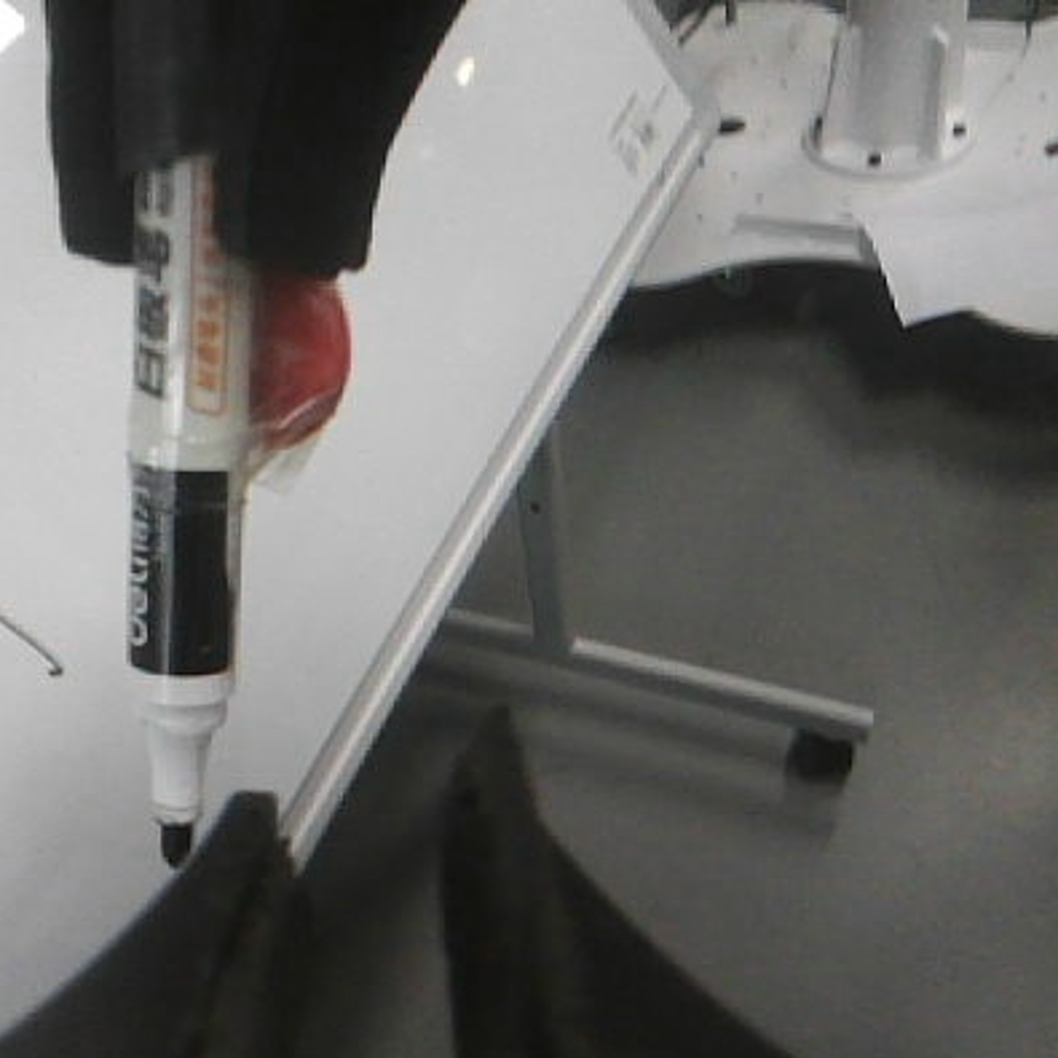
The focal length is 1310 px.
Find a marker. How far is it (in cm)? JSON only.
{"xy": [194, 287], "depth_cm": 15.2}
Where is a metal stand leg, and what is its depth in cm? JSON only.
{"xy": [828, 724], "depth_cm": 124.0}
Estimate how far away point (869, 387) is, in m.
1.674
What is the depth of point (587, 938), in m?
0.095
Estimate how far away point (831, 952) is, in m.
1.177
